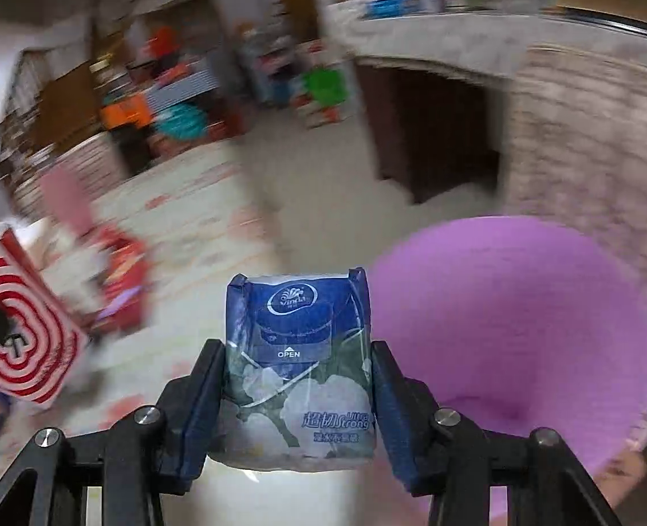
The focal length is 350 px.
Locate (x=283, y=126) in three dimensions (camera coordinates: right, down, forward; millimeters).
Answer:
(-370, -1320, 3211)

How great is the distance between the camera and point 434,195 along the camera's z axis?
1665 millimetres

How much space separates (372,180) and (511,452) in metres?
1.95

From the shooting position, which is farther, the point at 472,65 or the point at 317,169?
the point at 317,169

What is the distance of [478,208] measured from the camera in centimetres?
150.5

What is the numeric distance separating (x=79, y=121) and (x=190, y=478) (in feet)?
13.82

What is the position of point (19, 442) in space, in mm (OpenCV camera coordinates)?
(-290, 180, 211)

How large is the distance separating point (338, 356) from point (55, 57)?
19.280 feet

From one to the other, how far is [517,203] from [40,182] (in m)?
0.80

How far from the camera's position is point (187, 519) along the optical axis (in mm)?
154

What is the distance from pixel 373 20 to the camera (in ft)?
3.60

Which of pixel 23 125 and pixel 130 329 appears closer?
pixel 130 329

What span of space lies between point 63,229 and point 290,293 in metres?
0.77

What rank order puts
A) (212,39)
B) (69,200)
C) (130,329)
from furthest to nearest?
(212,39) → (69,200) → (130,329)

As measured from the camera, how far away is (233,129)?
3.14m

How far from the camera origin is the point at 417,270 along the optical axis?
0.871ft

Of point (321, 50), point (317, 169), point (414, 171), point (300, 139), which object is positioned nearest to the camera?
point (414, 171)

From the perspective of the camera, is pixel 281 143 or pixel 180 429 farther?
pixel 281 143

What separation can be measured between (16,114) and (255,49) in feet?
9.81

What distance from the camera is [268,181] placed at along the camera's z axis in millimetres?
2309

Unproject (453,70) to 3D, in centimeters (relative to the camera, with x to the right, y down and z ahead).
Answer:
(39.9, -56.8, 88.7)

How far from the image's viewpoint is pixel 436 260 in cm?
27.0

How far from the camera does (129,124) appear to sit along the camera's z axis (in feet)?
7.64
